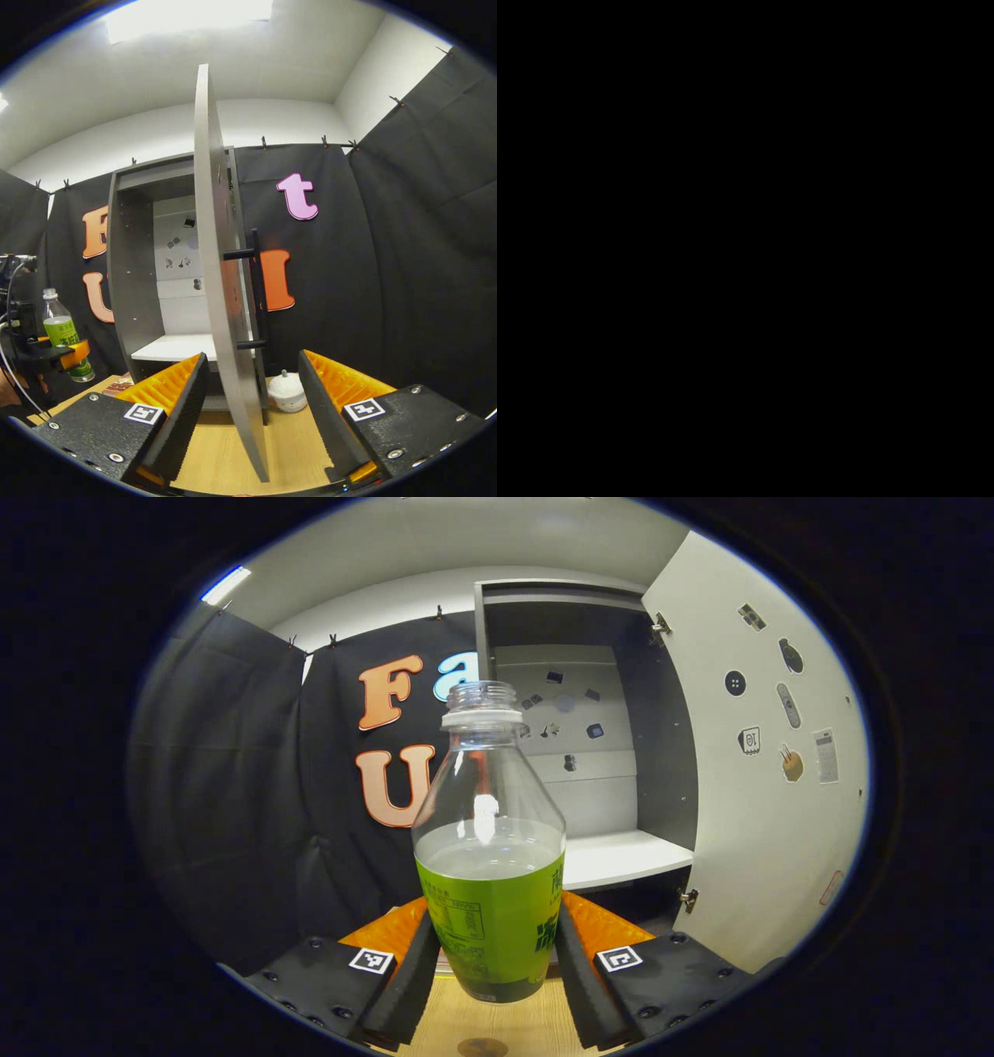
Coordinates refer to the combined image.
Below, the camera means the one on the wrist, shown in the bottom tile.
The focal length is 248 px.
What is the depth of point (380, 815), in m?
0.814
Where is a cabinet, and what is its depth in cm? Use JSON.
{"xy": [591, 747], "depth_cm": 61.7}
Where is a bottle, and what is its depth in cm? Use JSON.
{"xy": [488, 861], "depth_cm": 7.7}
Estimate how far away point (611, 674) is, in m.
0.621
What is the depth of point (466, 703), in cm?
9.2
